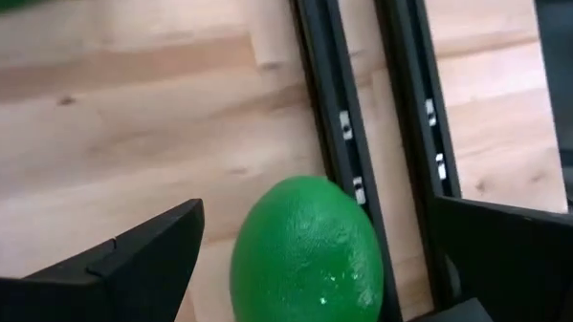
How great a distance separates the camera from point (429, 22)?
20.2 centimetres

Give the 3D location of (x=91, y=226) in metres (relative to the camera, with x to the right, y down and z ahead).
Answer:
(-0.099, 0.033, 0.157)

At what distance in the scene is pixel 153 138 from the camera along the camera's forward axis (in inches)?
6.47

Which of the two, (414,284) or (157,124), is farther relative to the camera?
(414,284)

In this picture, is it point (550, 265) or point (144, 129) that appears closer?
point (550, 265)

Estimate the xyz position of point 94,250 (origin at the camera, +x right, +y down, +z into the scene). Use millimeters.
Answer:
(-43, 20, 69)

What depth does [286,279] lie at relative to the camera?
0.410ft

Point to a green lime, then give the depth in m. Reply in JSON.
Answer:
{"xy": [306, 255], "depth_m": 0.126}

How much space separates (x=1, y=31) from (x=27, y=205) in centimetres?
8.5

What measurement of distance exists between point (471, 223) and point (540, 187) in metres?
0.200

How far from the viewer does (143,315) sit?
70mm

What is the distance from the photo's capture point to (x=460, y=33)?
0.208 meters

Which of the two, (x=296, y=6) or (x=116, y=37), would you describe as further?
(x=296, y=6)

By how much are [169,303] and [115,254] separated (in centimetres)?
2.4

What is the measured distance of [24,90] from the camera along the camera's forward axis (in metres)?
0.150

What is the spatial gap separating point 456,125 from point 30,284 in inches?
9.02

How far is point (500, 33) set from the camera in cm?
21.9

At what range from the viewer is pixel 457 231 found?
3.60 inches
